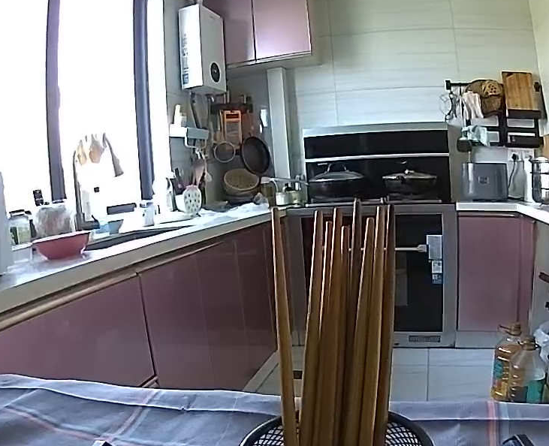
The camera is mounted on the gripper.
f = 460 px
point [434, 199] depth - 7.8 feet
viewer distance to point [307, 160] - 9.3 feet
camera-to-point [122, 389] distance - 1.5 feet
point [439, 54] camera depth - 8.6 feet
larger camera distance point [356, 13] or point [119, 24] - point [356, 13]
point [508, 91] camera distance - 8.1 feet
